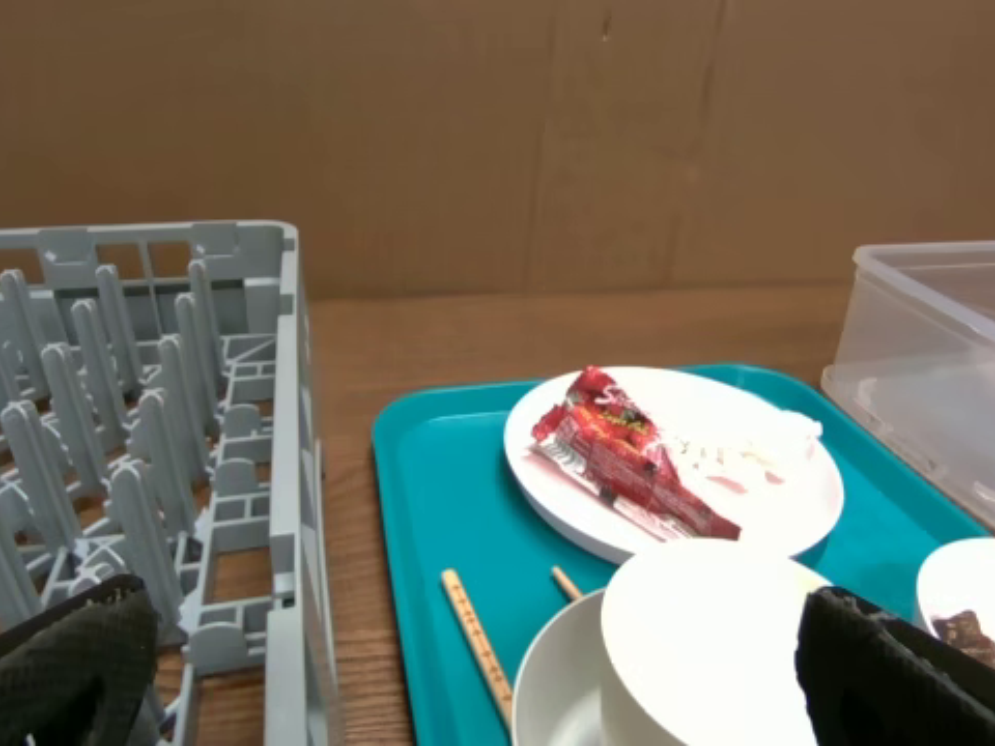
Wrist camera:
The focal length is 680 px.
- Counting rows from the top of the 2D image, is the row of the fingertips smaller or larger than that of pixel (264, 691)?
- The row number is smaller for the fingertips.
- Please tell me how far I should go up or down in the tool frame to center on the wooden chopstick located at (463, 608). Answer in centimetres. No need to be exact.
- The gripper's vertical error to the wooden chopstick located at (463, 608), expressed in its own frame, is 15 cm down.
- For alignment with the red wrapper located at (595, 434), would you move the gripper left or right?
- Looks like right.
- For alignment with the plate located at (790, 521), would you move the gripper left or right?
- Looks like right.
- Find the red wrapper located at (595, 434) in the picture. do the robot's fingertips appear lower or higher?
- In the picture, the robot's fingertips appear lower than the red wrapper located at (595, 434).
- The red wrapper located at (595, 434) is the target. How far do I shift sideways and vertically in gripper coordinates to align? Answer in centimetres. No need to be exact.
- The alignment correction needed for the red wrapper located at (595, 434) in the end effector's frame is 6 cm right and 12 cm down.
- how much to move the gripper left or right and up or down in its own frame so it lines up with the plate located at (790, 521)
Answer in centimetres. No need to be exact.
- The sideways and vertical offset from the gripper's axis to the plate located at (790, 521) is 16 cm right and 15 cm down.
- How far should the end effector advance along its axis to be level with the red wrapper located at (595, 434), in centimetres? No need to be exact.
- The red wrapper located at (595, 434) is 25 cm ahead.
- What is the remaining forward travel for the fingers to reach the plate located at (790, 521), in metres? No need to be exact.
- The plate located at (790, 521): 0.21 m.
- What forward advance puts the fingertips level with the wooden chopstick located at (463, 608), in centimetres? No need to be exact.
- It's 15 cm.
